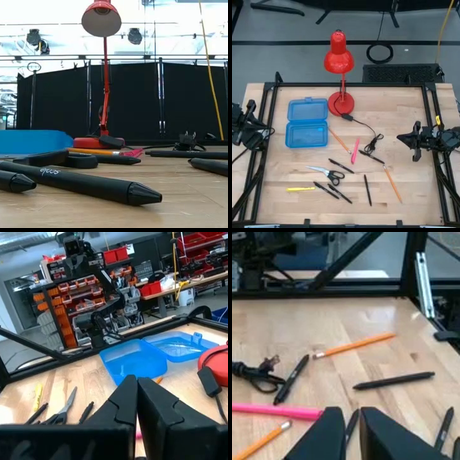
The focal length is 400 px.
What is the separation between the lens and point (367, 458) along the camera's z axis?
0.094 m

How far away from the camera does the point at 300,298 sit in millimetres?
899

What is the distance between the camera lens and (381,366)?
691 mm

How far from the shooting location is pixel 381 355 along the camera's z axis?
2.376 feet

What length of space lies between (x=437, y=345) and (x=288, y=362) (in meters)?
0.288

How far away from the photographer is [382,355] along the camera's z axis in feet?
2.377

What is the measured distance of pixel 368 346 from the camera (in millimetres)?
747

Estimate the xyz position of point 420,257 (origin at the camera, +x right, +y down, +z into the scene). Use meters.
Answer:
(0.164, -0.197, 0.912)

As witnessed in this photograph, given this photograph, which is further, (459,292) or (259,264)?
(459,292)

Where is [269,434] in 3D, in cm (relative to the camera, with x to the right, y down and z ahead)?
(-10.1, 11.6, 51.9)

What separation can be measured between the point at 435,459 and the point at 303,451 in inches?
0.97

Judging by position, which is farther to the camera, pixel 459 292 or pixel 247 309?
pixel 459 292

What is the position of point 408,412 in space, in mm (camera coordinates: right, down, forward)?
(89, 96, 592)

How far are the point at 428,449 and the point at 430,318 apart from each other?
815 millimetres

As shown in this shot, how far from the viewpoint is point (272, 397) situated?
59.0 centimetres

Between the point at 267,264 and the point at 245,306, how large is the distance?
0.347 feet

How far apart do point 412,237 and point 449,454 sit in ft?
1.733

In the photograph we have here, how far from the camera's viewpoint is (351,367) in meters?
0.679

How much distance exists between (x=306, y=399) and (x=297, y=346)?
0.154 m

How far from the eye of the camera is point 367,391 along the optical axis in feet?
2.056
